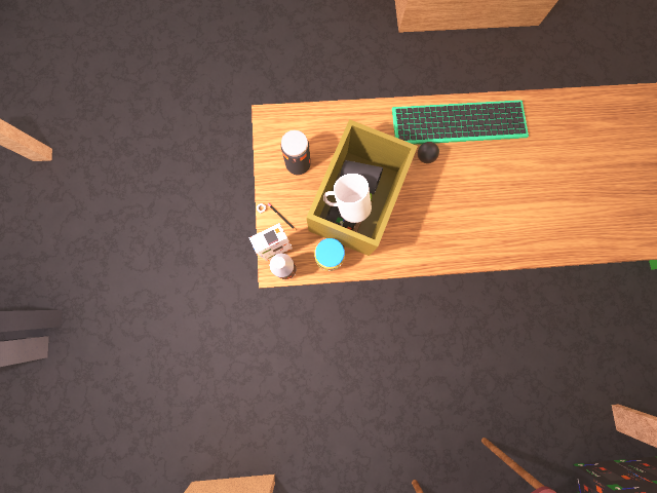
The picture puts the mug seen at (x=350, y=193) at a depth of 97.3cm.
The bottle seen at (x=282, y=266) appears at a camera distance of 84.9cm.
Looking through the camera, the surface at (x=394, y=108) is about 110.3cm away.
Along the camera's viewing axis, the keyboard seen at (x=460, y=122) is 109.6cm out.
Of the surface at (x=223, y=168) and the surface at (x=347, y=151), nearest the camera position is the surface at (x=347, y=151).
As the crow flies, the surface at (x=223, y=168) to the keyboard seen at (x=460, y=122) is 120.2cm.
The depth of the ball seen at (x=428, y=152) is 102.7cm.
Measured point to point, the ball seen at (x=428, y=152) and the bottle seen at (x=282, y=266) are 56.6cm apart.
